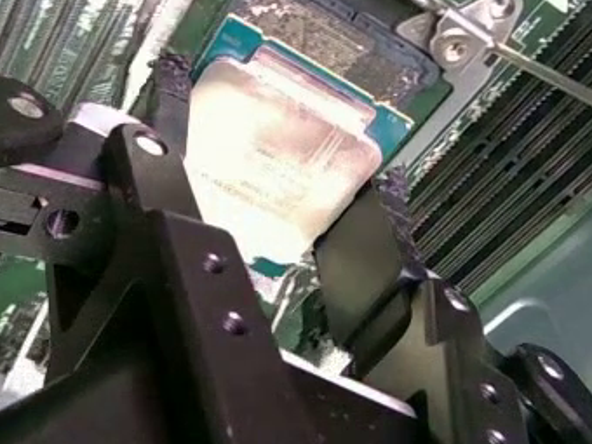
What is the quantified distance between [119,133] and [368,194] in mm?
63

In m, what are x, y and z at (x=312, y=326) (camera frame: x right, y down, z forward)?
(0.004, 0.031, 0.212)

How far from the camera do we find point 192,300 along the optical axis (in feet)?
0.25

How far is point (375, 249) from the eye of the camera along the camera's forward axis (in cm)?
14.1

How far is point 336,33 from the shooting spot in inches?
6.32

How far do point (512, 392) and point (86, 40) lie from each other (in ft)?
0.39

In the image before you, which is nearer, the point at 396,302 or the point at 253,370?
the point at 253,370

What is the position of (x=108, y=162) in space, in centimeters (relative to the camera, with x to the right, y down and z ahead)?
(-3.0, -0.9, 10.6)

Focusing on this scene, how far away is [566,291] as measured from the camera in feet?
0.66

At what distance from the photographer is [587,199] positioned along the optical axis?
0.20 meters

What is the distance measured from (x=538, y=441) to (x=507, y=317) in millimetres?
106

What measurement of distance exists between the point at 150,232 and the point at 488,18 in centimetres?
10.9

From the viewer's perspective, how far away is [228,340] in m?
0.07

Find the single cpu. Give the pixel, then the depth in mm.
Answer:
(269, 127), 141 mm

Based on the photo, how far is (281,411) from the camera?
0.233 feet

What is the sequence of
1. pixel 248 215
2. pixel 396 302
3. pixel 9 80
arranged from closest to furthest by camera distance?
pixel 9 80 < pixel 396 302 < pixel 248 215

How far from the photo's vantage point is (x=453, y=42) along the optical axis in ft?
0.53

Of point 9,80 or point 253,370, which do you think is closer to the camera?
point 253,370
